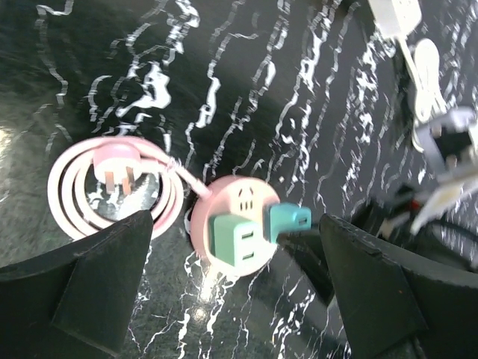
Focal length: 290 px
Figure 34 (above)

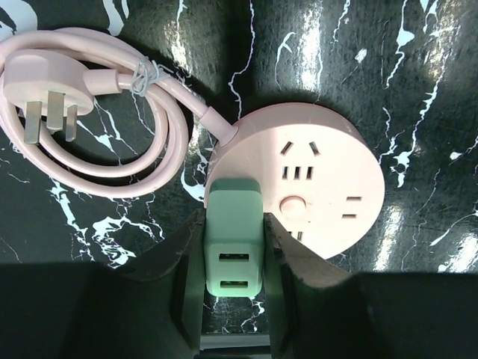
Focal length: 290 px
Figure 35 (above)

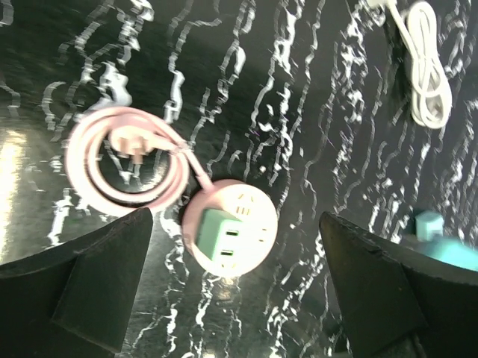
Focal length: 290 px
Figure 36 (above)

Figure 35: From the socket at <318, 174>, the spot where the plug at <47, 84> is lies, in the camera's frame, 123 mm left, 38 mm up and 25 mm back.
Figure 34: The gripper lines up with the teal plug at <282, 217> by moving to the right.
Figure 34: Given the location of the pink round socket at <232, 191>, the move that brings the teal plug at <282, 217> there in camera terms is 49 mm left, 25 mm up and 1 mm forward.
